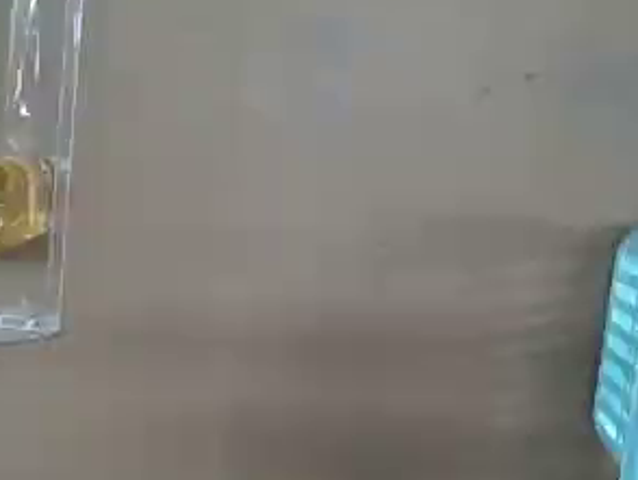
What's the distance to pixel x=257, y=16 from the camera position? 0.61 metres
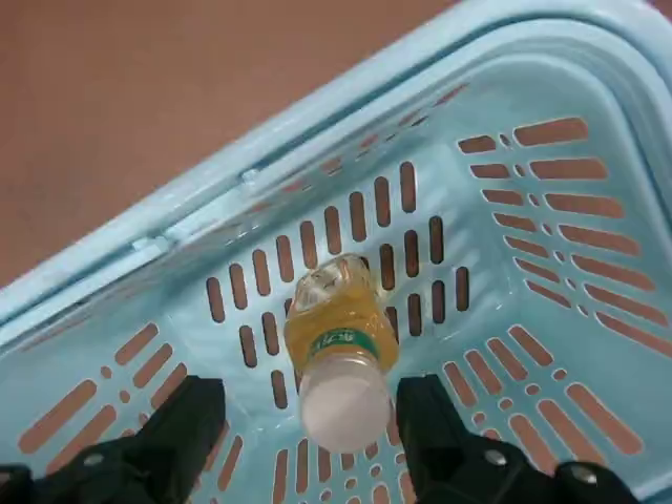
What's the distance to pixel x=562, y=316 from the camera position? 0.27 metres
